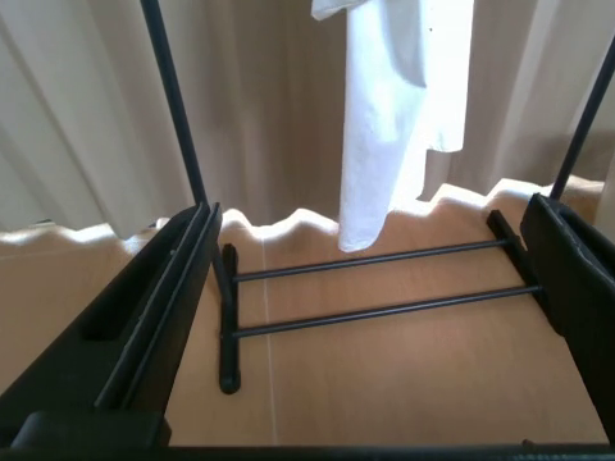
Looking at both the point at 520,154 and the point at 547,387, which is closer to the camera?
the point at 547,387

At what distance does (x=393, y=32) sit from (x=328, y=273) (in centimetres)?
71.8

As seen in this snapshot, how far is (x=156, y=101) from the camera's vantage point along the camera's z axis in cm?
92.8

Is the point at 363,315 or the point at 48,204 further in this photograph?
the point at 48,204

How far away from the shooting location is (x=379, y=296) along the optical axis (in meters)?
1.03

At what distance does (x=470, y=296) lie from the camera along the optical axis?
0.99 m

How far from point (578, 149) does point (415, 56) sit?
0.53m

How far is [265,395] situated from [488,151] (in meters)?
0.85

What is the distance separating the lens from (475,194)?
1.26m

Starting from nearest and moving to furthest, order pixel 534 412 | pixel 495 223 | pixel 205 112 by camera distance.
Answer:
1. pixel 534 412
2. pixel 205 112
3. pixel 495 223

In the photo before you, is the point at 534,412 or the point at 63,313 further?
the point at 63,313

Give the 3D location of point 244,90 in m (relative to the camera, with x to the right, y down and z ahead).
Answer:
(-0.132, -0.296, 0.900)

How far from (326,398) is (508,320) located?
457mm

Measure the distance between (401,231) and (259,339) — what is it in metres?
0.51

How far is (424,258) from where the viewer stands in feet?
3.65

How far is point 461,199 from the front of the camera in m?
1.28

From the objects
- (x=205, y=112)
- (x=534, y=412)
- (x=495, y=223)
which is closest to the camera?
(x=534, y=412)

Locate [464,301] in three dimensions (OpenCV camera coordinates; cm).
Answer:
(37.8, 17.1, 98.5)

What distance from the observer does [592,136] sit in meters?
1.15

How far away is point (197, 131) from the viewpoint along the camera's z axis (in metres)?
0.99

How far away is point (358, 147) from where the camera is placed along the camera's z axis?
561 millimetres

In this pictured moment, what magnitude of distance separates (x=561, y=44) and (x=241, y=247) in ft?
3.14

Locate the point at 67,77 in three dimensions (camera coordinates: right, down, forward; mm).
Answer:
(-479, -307, 876)
